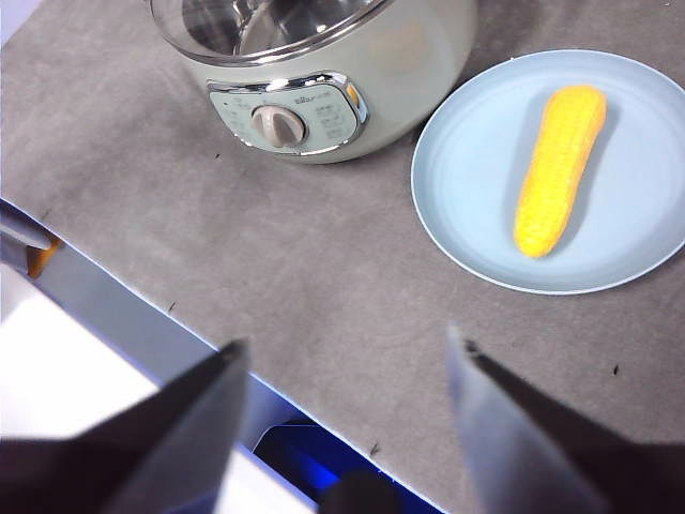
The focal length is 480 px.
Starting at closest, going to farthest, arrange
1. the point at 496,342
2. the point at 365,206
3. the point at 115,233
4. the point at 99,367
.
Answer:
the point at 496,342
the point at 365,206
the point at 99,367
the point at 115,233

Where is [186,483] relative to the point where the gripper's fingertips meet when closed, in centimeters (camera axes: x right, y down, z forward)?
(-3.0, 1.6, -4.4)

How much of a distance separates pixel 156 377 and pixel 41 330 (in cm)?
14.5

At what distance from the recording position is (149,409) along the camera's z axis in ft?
0.29

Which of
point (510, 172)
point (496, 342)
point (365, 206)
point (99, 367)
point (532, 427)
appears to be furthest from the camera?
point (99, 367)

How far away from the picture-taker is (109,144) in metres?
0.54

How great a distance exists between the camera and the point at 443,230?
14.30 inches

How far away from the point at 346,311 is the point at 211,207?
0.18 m

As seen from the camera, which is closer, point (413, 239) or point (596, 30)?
point (413, 239)

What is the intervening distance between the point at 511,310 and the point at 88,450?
311 millimetres

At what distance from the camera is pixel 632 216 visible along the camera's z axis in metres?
0.33

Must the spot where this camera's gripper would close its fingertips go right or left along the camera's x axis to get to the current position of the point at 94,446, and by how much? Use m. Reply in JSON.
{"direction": "left", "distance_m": 0.033}

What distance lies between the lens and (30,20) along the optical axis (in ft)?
2.36

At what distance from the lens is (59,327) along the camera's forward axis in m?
0.47

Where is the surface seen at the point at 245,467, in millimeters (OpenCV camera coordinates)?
(-79, 158, 362)

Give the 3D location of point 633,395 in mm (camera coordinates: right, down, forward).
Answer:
(170, 85, 293)

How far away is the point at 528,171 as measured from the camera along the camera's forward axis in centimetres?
34.2

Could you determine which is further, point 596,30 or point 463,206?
point 596,30

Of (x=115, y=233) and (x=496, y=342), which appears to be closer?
(x=496, y=342)

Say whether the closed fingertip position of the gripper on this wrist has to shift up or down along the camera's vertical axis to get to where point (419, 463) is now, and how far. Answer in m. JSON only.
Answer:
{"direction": "down", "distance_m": 0.109}

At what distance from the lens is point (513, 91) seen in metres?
0.40

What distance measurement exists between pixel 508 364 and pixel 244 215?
0.26 meters

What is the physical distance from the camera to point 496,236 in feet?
1.17

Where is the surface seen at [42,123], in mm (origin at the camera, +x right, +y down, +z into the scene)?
(-382, -163, 599)

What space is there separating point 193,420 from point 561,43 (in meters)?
0.44

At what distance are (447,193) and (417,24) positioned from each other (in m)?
0.12

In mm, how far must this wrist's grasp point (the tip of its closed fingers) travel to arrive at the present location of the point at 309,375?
239
